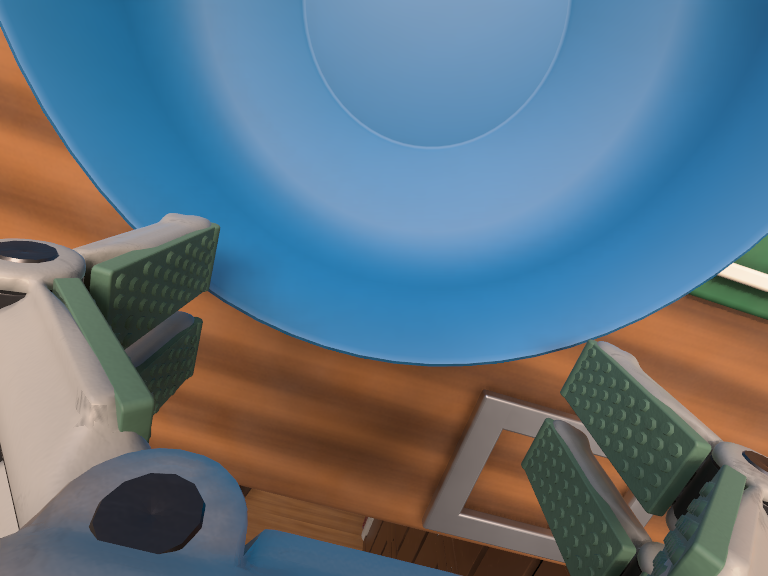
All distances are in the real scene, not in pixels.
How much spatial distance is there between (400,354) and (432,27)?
0.14 meters

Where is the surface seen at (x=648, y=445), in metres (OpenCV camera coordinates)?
(0.060, 0.036, 0.093)

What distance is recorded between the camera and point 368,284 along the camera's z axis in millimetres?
173

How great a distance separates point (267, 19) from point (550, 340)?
17.0 cm

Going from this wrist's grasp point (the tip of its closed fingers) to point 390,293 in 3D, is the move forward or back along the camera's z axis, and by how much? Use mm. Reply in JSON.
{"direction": "forward", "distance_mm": 44}

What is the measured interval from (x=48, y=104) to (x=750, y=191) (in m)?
0.22

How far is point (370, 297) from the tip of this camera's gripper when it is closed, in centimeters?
4.4

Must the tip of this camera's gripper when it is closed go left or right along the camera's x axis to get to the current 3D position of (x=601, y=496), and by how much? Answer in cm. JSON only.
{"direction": "right", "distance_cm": 5.5}

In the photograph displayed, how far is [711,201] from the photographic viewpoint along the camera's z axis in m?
0.14

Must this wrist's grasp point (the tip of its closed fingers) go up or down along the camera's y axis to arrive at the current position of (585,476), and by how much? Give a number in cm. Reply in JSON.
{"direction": "down", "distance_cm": 3.0}

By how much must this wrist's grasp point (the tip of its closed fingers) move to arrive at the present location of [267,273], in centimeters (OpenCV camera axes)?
(-4.5, -2.7, 2.7)

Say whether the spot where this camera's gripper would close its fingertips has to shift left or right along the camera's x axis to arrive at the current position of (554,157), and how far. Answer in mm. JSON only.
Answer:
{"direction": "right", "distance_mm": 76}

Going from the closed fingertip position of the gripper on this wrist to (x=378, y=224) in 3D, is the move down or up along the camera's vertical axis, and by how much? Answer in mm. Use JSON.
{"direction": "up", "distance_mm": 50}

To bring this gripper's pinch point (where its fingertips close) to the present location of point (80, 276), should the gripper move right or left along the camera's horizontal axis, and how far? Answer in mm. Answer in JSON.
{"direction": "left", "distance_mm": 52}

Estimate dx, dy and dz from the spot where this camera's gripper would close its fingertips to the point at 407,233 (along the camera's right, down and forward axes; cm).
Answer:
(1.0, -4.6, 6.2)

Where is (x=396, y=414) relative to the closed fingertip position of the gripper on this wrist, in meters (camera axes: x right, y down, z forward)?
(0.007, 0.056, 0.124)

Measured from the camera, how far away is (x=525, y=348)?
14.6cm

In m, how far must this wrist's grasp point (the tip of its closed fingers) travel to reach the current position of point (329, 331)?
0.03

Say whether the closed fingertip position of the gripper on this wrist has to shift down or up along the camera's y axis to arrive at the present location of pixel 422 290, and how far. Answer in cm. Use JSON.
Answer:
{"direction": "up", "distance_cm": 2.0}

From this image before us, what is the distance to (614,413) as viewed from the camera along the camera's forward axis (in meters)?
0.10
